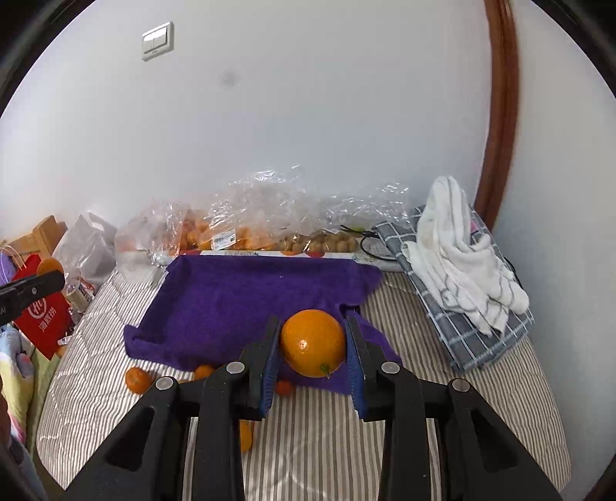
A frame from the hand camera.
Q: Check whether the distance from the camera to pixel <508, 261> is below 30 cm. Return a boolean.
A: false
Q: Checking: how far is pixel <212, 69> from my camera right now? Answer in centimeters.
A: 33.7 cm
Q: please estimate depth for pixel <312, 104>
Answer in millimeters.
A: 401 mm
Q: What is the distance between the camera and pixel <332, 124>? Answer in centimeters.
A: 42.8 cm
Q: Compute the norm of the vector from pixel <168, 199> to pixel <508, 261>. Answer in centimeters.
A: 87.0 cm
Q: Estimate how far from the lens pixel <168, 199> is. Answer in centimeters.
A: 51.1 cm
